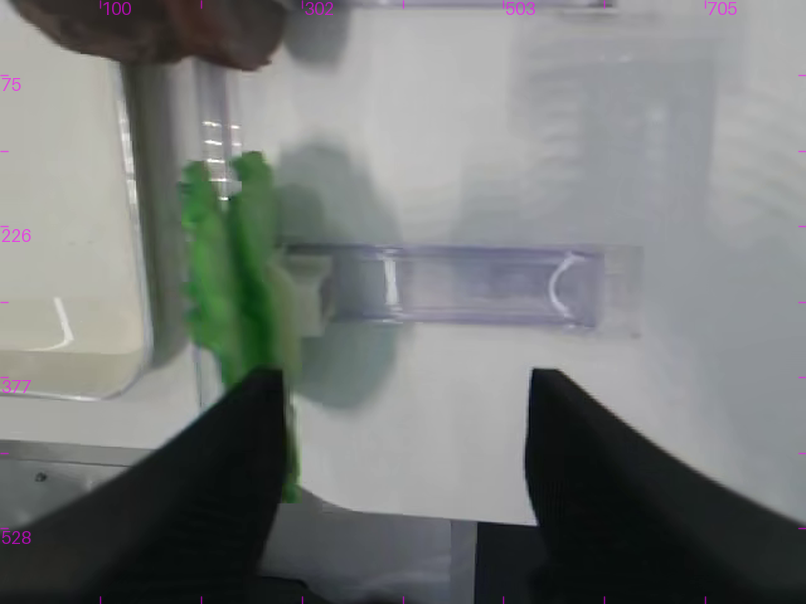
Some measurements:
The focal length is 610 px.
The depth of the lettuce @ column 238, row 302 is 7 inches.
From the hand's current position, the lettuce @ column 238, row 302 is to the left.
